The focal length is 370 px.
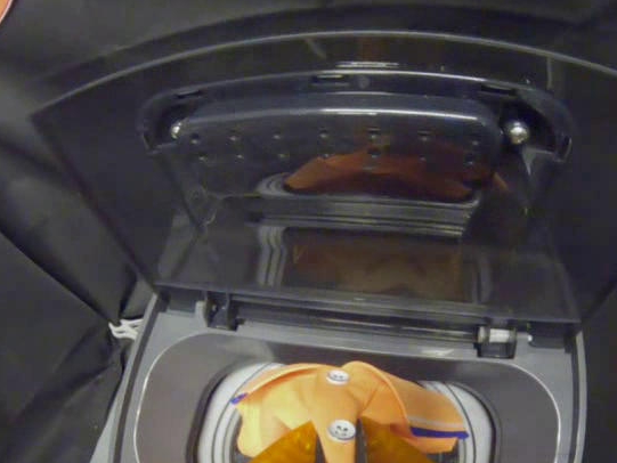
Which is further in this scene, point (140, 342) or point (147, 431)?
point (140, 342)

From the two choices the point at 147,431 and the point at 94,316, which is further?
the point at 94,316

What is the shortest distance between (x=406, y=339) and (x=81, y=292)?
39.61 inches

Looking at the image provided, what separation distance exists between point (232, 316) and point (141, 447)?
0.135 metres

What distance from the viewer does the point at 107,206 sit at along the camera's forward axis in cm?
21.5

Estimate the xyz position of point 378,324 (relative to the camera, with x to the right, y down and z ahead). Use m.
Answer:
(0.048, 0.074, 0.244)

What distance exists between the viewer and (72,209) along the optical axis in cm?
71.8

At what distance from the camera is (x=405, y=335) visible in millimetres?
234

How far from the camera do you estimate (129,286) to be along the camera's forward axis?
3.211 feet

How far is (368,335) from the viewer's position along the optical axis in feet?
0.779

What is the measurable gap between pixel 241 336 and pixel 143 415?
0.103 meters

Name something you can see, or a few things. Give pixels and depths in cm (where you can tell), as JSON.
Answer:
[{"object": "top-loading washing machine", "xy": [141, 409], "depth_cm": 21.4}, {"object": "washer", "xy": [381, 193]}]

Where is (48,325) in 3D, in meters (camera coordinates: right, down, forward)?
(-0.743, 0.265, 0.804)

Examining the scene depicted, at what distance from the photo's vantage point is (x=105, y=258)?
86.8 cm

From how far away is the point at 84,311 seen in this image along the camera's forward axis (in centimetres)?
93.4

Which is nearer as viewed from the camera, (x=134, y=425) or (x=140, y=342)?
(x=134, y=425)

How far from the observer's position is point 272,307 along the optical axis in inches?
10.16

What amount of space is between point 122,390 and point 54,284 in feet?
2.669
